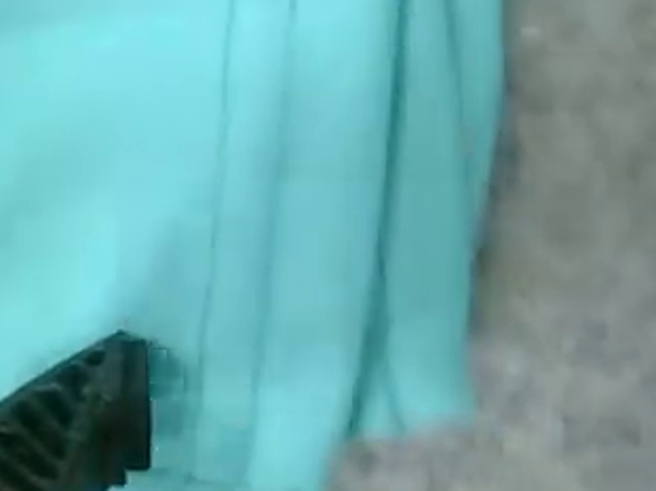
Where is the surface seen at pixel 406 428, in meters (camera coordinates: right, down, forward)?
(0.012, 0.028, 0.147)

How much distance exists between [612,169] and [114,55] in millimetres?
70

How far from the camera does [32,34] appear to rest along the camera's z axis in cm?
12.3

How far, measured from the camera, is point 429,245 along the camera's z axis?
0.440ft

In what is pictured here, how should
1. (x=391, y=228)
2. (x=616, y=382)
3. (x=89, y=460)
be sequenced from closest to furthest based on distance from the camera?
(x=89, y=460) → (x=391, y=228) → (x=616, y=382)

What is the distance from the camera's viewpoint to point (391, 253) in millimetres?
135

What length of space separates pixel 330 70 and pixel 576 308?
0.05 m

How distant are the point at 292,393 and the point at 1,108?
58mm

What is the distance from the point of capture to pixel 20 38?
0.406ft

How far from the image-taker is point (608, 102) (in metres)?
0.13

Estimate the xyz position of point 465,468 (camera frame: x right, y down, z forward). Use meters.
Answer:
(0.022, 0.036, 0.160)

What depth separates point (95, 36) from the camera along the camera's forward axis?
12.4 centimetres

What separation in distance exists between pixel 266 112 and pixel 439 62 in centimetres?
2.3

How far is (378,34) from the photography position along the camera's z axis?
121 millimetres

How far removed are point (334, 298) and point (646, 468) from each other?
63mm

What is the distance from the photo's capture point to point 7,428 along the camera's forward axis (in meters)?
0.11

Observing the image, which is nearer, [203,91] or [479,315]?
[203,91]

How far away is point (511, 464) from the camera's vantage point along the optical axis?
0.16m

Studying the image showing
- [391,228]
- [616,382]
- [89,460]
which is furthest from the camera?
[616,382]

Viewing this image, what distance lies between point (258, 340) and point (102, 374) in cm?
2.6

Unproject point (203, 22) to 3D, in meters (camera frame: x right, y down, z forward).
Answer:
(-0.016, -0.029, 0.123)

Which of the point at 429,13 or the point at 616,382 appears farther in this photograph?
the point at 616,382

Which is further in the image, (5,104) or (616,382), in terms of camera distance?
(616,382)
